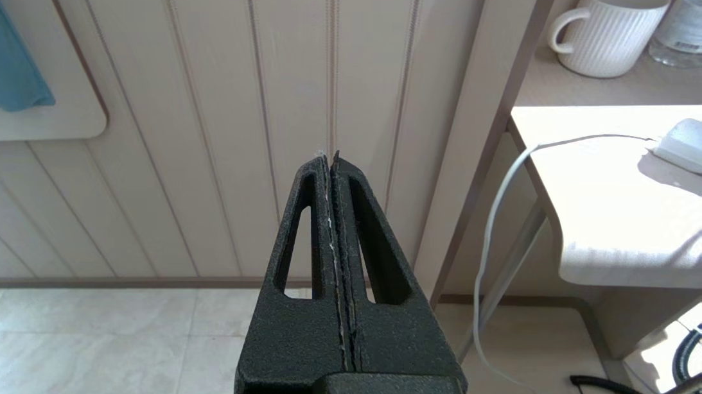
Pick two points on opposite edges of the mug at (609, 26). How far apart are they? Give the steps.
Physical size ≈ 9.4 cm
Endpoints: (577, 7), (644, 47)
Size in pixels = sqrt((644 - 577)^2 + (47 - 7)^2) = 78 px
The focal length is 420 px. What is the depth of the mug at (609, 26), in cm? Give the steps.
Depth = focal length * physical size / size in pixels = 420 * 9.4 / 78 = 50.6 cm
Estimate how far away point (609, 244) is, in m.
0.384
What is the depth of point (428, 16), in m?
0.605
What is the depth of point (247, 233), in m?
0.984
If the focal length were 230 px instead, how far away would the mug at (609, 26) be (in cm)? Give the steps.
Depth = focal length * physical size / size in pixels = 230 * 9.4 / 78 = 27.7 cm
